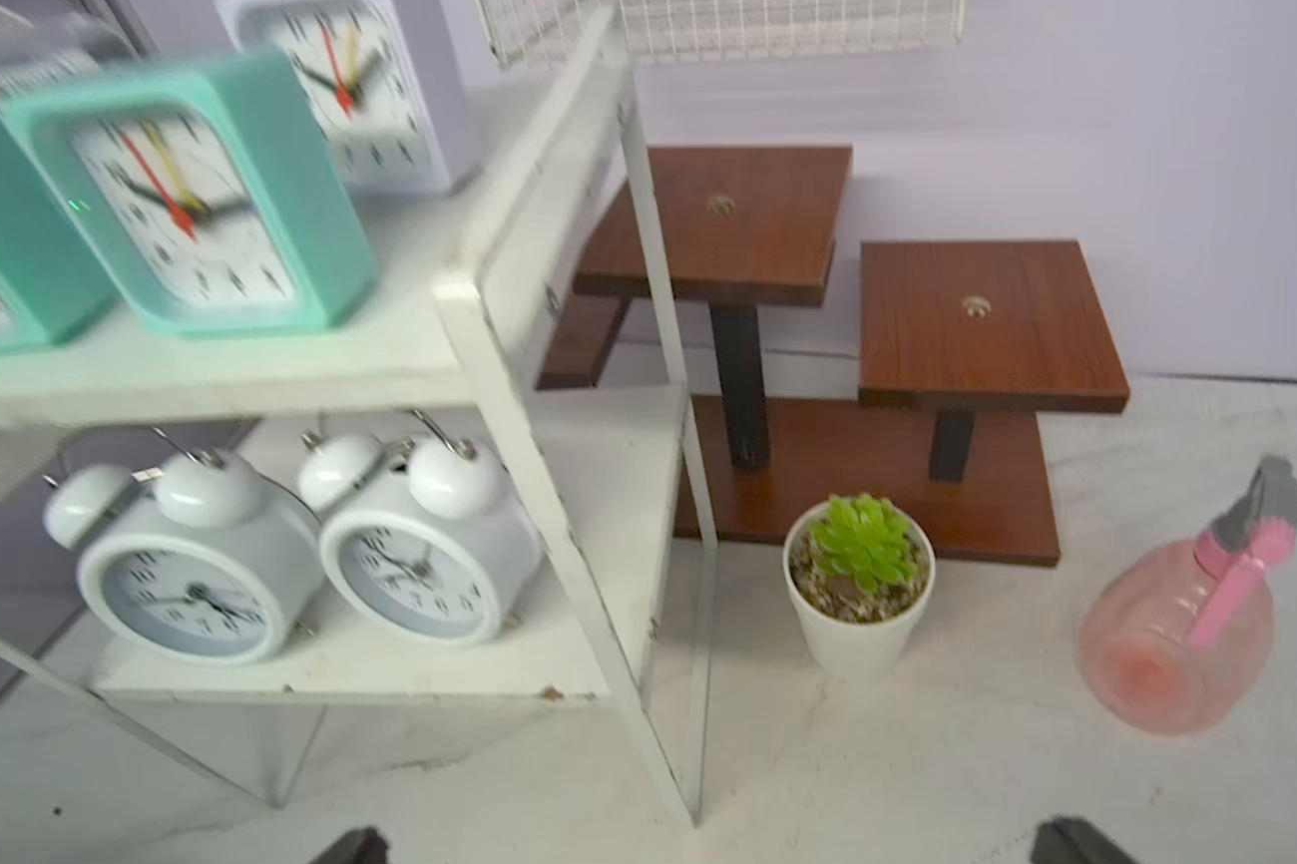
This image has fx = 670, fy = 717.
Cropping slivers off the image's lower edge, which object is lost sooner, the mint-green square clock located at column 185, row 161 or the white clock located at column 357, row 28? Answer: the mint-green square clock
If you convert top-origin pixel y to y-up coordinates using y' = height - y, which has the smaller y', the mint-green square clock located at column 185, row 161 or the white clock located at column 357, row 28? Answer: the mint-green square clock
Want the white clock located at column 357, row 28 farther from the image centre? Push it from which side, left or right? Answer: right
